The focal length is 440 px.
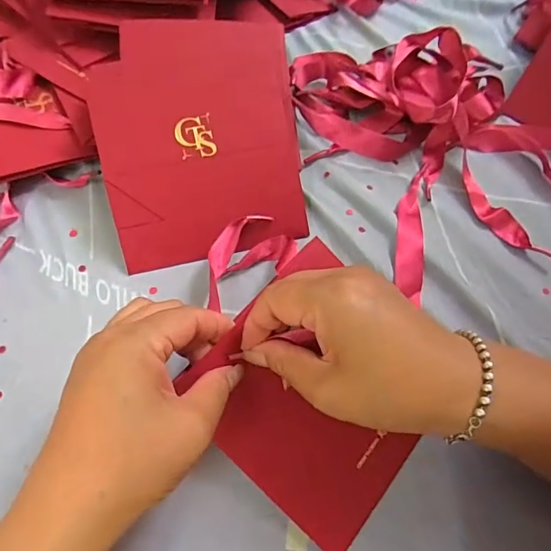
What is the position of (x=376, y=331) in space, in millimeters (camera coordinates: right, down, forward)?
(46, 26, 205)

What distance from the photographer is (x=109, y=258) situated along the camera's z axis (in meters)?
0.33

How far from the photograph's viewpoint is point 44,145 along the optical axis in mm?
356

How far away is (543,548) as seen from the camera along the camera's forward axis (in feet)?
0.87

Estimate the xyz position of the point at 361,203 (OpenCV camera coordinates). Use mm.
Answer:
(70, -59, 364)

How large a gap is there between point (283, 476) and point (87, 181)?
0.26 meters

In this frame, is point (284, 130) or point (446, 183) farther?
point (446, 183)

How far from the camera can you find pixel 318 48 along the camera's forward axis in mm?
448

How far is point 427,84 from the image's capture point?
38.4 cm

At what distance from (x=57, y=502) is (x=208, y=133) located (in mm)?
251

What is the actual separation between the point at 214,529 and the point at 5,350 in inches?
7.11

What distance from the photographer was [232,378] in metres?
0.25

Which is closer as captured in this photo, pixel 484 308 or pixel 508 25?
pixel 484 308

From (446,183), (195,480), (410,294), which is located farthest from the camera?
(446,183)

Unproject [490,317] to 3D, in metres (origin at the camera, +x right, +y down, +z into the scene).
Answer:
(0.154, 0.030, 0.319)

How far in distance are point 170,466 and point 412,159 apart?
0.32 meters

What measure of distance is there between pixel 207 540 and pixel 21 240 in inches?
9.73

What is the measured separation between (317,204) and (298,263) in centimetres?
8.6

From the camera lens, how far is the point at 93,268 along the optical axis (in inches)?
12.95

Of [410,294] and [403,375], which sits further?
[410,294]

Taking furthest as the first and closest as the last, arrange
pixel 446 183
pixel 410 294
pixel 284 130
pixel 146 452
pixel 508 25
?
pixel 508 25 > pixel 446 183 > pixel 284 130 > pixel 410 294 > pixel 146 452

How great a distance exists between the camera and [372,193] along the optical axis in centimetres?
36.9

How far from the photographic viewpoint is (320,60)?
404 millimetres
